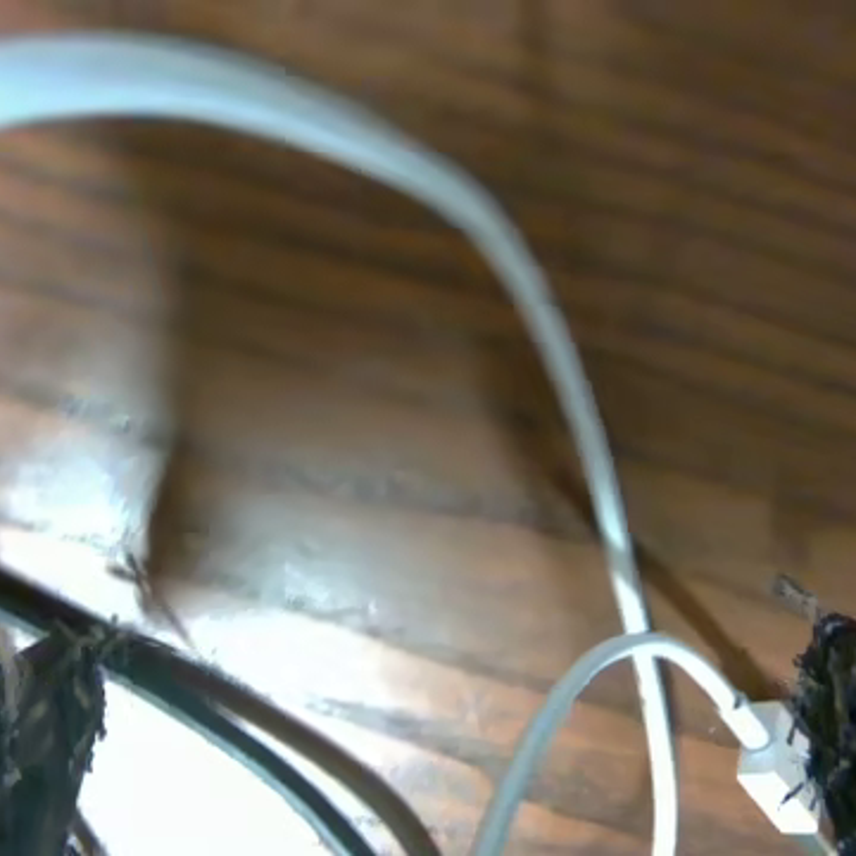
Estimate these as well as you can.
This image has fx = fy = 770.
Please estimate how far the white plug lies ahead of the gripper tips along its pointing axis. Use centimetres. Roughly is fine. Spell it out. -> two centimetres
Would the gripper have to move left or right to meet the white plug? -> right
